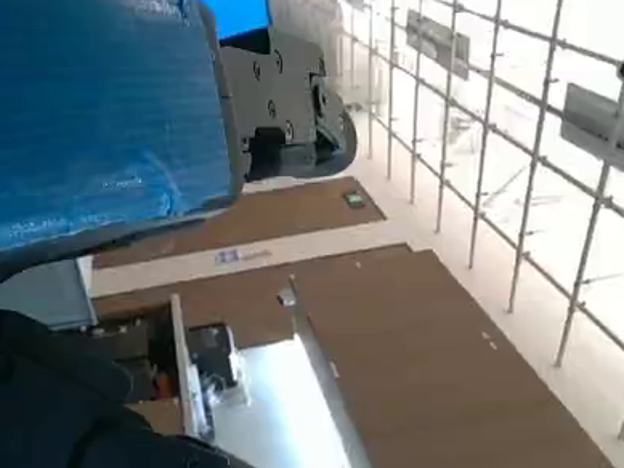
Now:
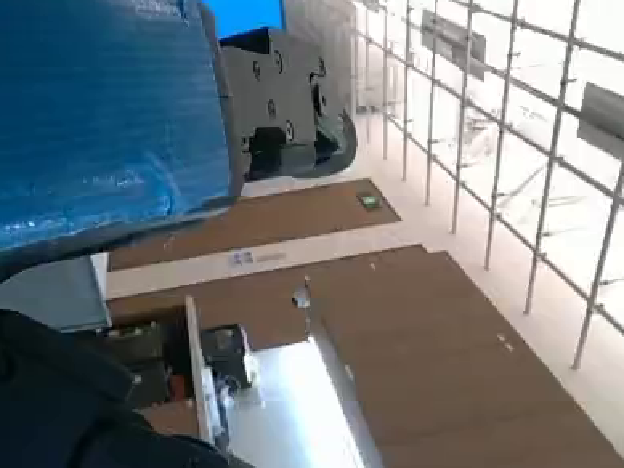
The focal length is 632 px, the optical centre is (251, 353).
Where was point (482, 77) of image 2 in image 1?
[466, 77]
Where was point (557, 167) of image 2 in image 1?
[540, 167]
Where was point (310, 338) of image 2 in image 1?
[296, 337]
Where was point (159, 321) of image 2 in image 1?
[145, 319]
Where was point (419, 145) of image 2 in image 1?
[404, 143]
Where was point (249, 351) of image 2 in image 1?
[235, 350]
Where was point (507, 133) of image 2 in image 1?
[491, 133]
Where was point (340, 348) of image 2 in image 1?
[325, 346]
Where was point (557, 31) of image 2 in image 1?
[540, 32]
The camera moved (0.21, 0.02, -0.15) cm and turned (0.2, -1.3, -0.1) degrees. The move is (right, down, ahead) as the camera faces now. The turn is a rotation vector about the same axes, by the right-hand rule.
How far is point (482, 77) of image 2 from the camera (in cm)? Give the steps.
Same point in image 1: (466, 77)
Lens distortion: small
With the camera's turn undone = (466, 77) rotated by (-0.2, 1.3, 0.1) degrees = (482, 78)
Parallax in y = 78 - 77 = 1 px, too small to triangulate
Depth ~ 376.8 cm
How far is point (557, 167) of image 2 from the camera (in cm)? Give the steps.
Same point in image 1: (540, 167)
Lens distortion: small
With the camera's turn undone = (540, 167) rotated by (-0.2, 1.3, 0.1) degrees = (558, 168)
Parallax in x = 558 - 557 = 1 px, too small to triangulate
Depth ~ 332.9 cm
